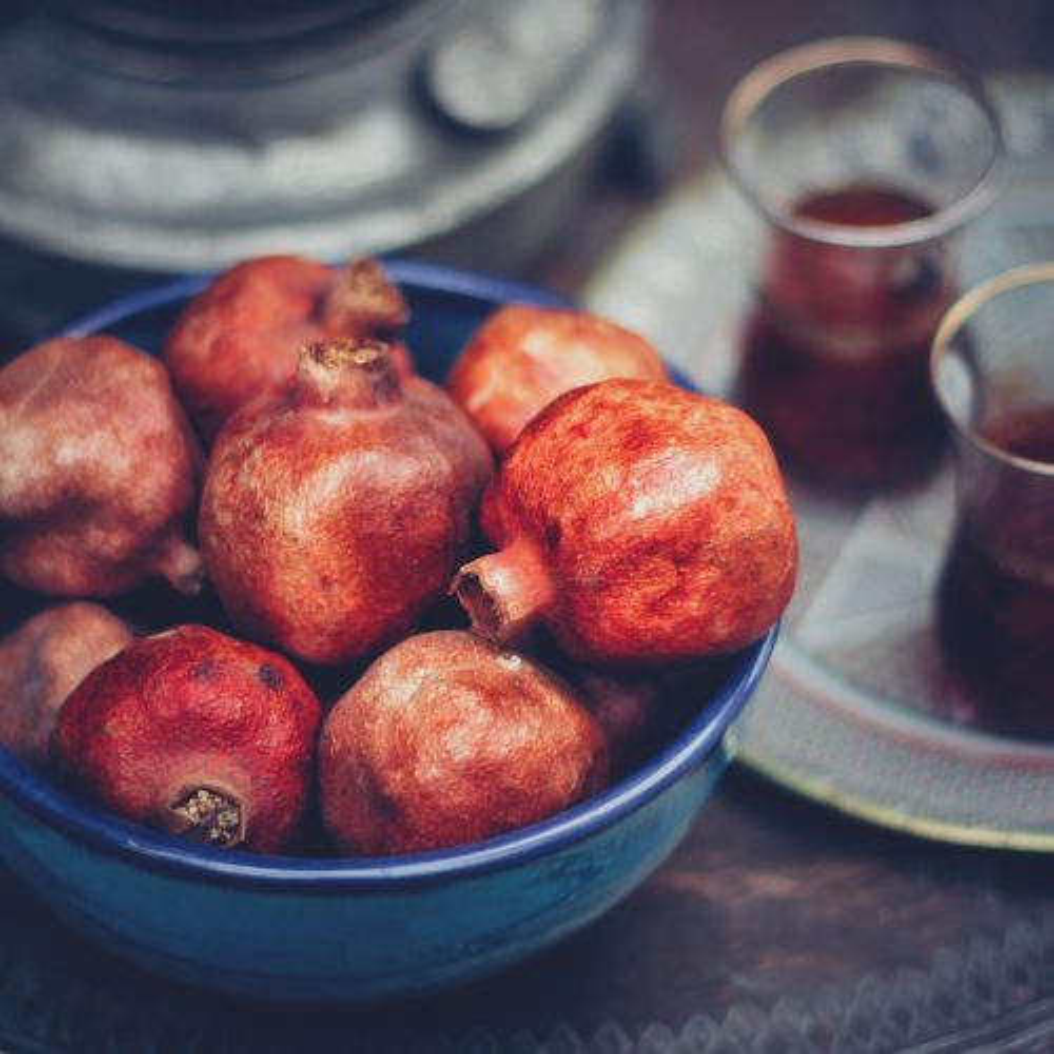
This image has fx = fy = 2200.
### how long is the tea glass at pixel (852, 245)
About 96 millimetres

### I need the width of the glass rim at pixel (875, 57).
About 62 millimetres

